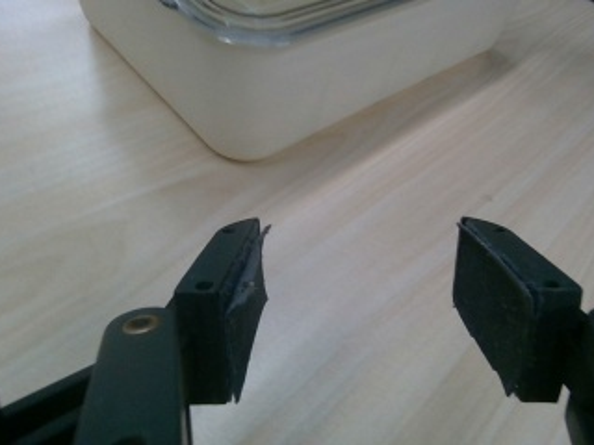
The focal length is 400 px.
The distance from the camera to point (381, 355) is 6.8 in.
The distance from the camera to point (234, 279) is 3.2 in.
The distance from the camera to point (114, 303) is 6.7 in.
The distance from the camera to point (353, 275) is 7.6 in.
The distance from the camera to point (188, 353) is 2.9 in.
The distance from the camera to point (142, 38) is 8.4 in.
